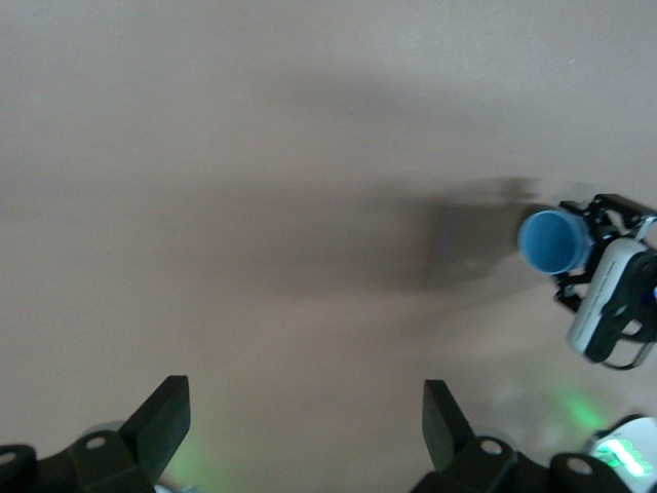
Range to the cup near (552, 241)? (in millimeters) 496 mm
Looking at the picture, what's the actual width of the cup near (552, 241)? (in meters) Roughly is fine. 0.08 m
